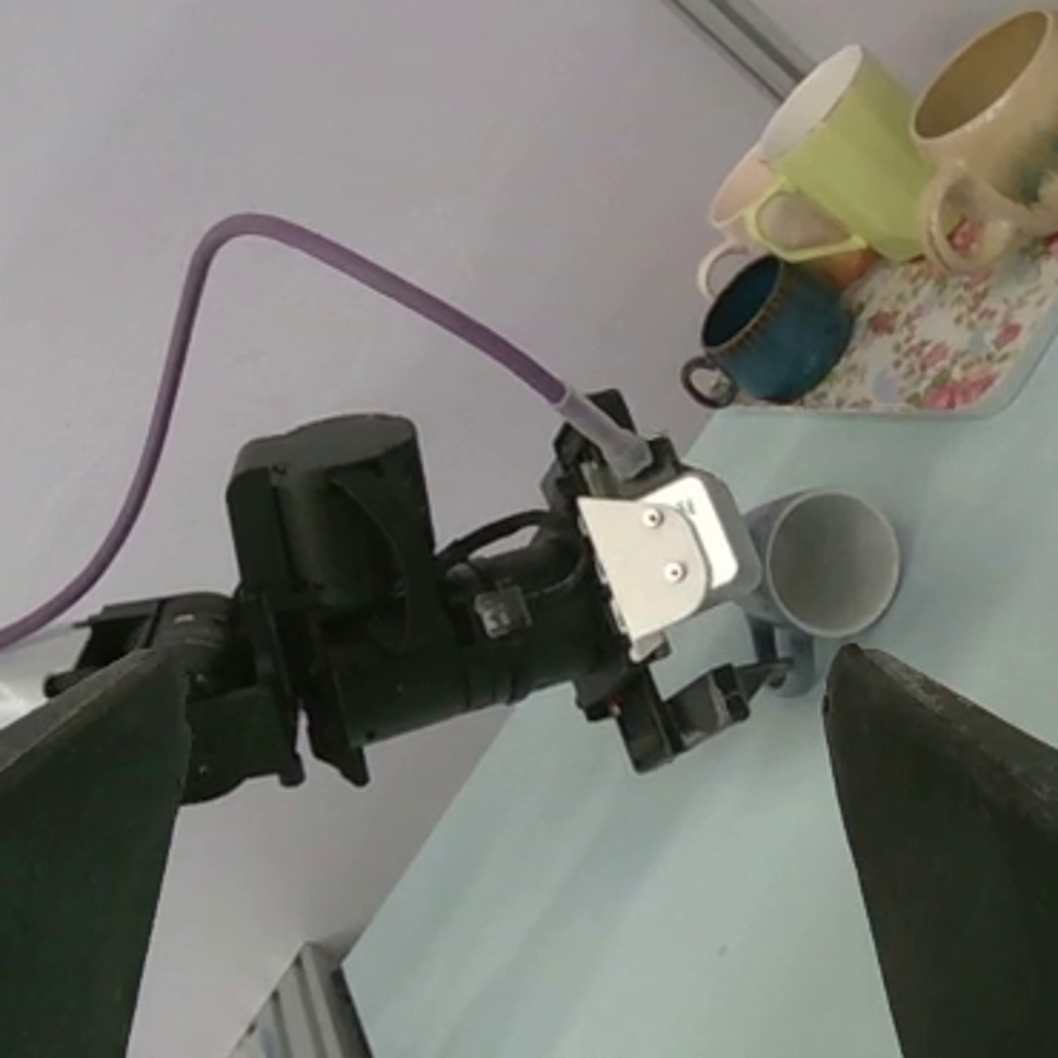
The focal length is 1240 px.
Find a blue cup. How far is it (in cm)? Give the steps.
Position in the image: (773, 327)
Opposite edges: (745, 393), (805, 272)
Size in pixels = sqrt((805 - 745)**2 + (393 - 272)**2) = 135 px
Actual size ~ 8.0 cm
Distance from the camera = focal length * actual size / size in pixels = 1240 * 8.0 / 135 = 73.5 cm
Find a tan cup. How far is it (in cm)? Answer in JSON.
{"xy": [1027, 118], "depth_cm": 57.3}
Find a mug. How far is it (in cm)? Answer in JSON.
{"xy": [842, 155], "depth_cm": 69.0}
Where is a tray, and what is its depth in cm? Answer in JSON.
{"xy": [950, 333], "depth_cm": 66.5}
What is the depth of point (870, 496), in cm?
64.3
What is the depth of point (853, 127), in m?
0.68
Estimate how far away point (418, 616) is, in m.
0.45
